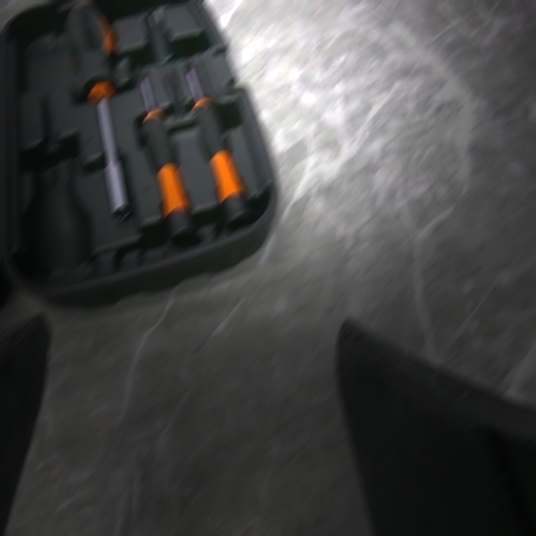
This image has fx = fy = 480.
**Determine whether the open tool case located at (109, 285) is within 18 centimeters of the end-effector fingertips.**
Yep.

